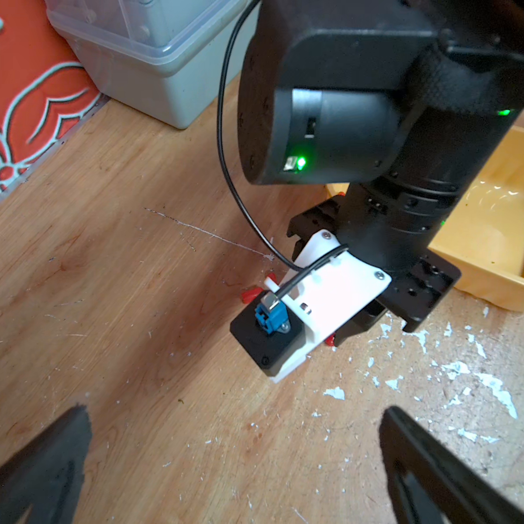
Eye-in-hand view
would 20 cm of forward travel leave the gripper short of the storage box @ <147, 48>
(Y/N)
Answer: Y
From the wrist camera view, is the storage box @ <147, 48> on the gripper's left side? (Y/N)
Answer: Y
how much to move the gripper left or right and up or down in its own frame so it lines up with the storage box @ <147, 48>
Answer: left: 9.0 cm, up: 13.1 cm
